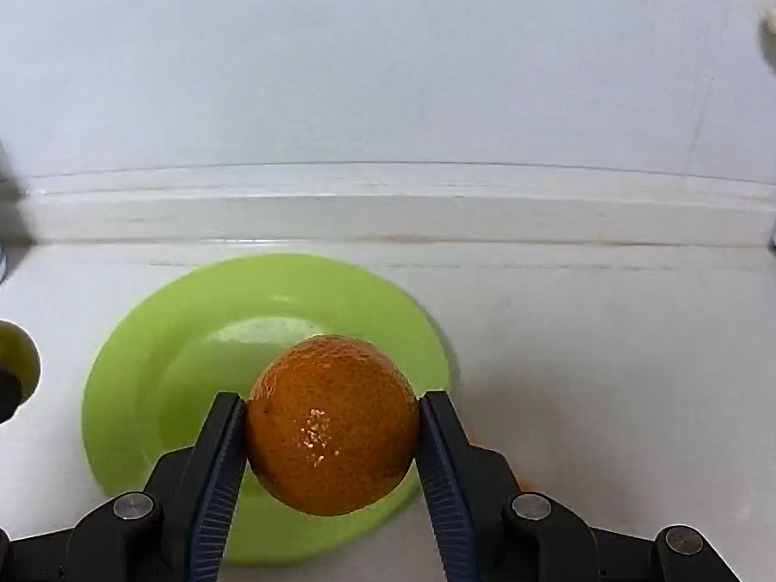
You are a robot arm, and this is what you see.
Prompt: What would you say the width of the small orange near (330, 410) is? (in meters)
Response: 0.037 meters

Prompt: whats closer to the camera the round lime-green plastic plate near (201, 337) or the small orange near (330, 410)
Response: the small orange

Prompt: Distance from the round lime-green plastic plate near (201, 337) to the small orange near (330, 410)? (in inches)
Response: 10.2 inches

